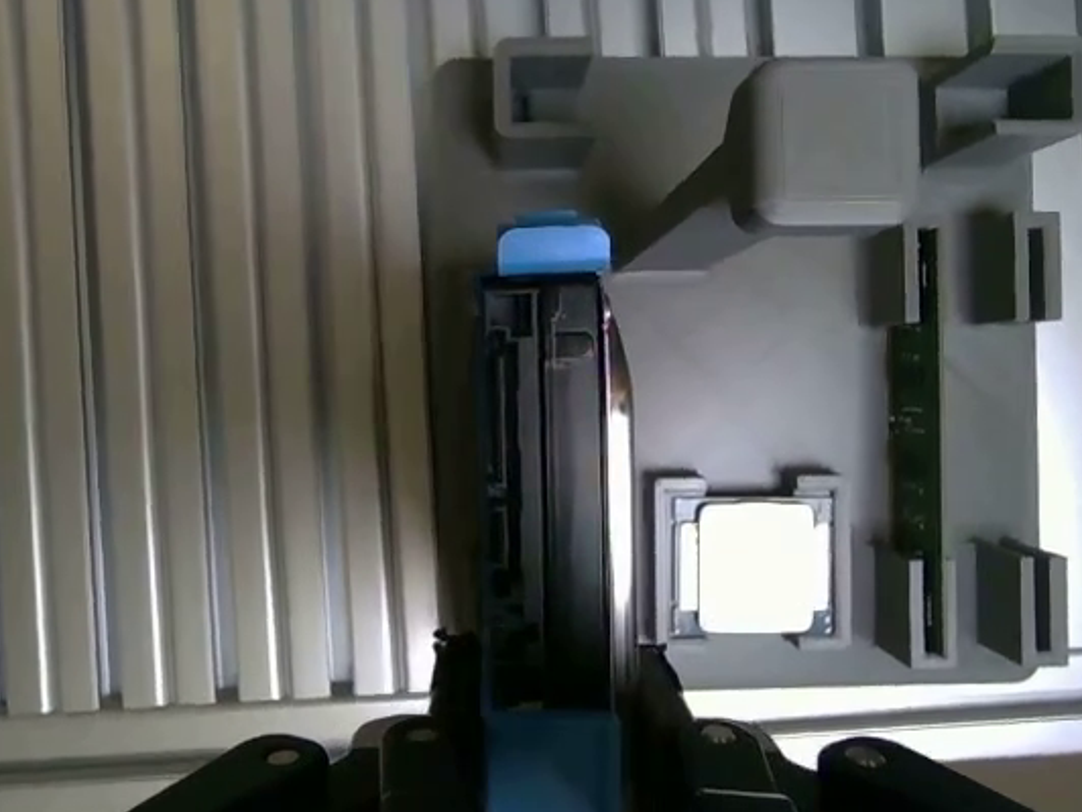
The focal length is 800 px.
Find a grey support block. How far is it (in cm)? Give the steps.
Pixel: (1019, 576)
Endpoints: (1022, 544), (1022, 664)
Apparent span = 664 - 544 = 120 px
Real span ~ 3.7 cm
Depth = focal length * real span / apparent span = 800 * 3.7 / 120 = 24.7 cm
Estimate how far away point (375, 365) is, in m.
0.28
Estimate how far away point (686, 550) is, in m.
0.26
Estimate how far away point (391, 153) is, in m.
0.28
